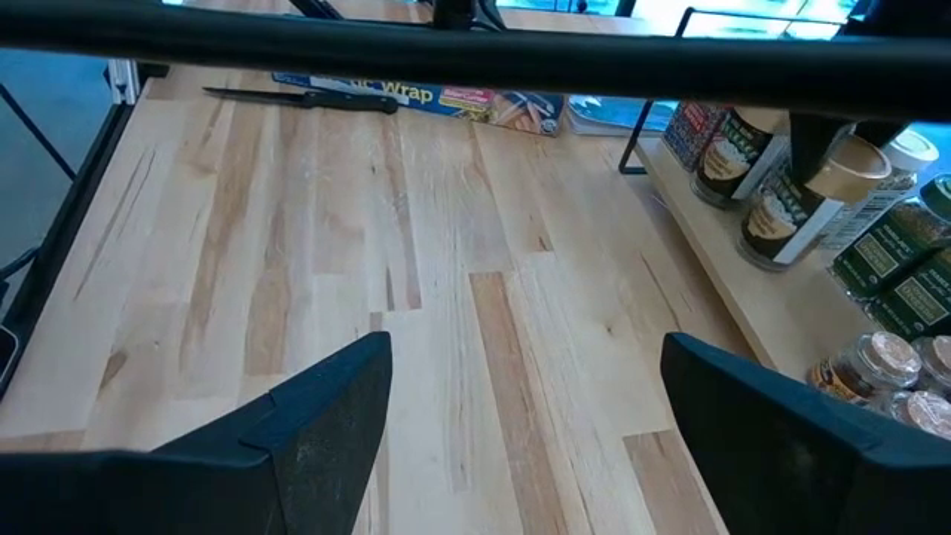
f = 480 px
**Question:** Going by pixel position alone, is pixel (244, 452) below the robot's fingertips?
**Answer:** yes

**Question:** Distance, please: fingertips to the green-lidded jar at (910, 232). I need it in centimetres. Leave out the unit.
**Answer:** 40.9

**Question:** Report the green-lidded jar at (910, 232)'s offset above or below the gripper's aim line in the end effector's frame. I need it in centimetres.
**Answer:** 4.5 down

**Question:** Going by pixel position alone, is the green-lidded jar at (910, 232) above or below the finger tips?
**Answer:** above

